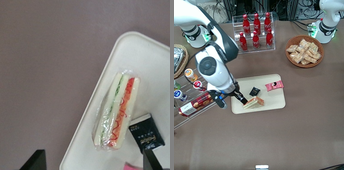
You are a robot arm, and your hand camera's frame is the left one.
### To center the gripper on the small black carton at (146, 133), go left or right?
I'm going with right.

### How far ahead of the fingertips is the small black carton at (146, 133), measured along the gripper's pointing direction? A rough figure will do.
That'd be 0.18 m.

